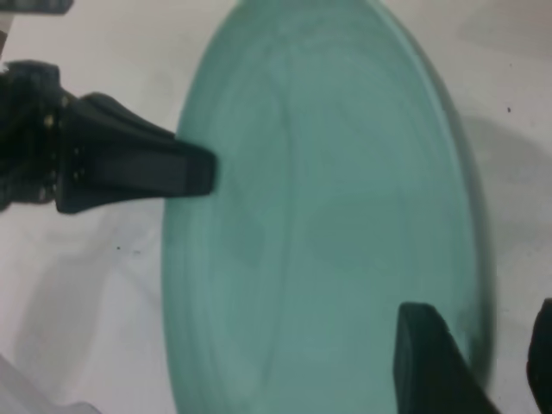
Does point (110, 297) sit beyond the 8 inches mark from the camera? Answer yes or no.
yes
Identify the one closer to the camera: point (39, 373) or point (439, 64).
point (439, 64)
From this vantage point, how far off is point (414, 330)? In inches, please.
4.3 inches
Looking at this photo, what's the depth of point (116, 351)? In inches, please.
18.1 inches
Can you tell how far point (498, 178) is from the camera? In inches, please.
11.4 inches
